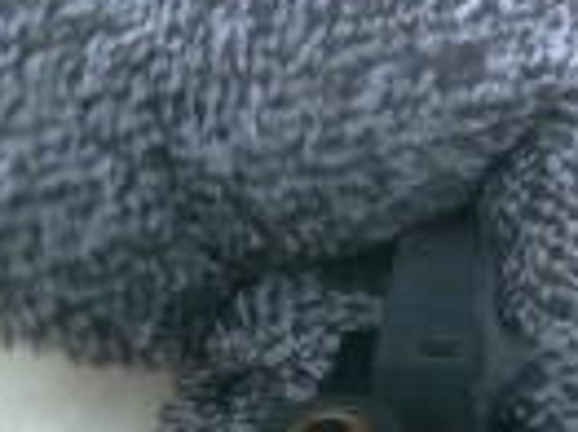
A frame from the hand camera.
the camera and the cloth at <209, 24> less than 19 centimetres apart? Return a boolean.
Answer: true
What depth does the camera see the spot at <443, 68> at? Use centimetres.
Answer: 8.0 centimetres, roughly.
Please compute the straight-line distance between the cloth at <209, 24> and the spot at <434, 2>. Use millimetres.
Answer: About 19 millimetres.
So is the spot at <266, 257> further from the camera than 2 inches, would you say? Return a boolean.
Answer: true
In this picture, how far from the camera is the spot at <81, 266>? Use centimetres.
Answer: Maybe 8.9 centimetres.
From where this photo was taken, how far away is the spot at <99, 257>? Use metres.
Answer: It's roughly 0.088 metres from the lens.
